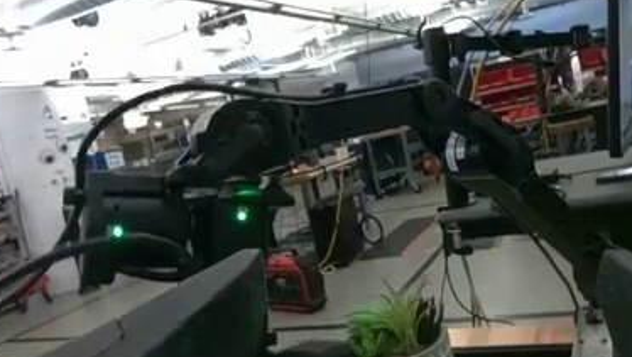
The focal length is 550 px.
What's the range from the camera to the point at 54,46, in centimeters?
About 586.0 centimeters
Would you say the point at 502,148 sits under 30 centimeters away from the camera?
No
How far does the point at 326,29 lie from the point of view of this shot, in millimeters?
About 5611 millimeters
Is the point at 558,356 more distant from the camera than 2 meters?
No
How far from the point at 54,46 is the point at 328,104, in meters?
About 6.153 meters
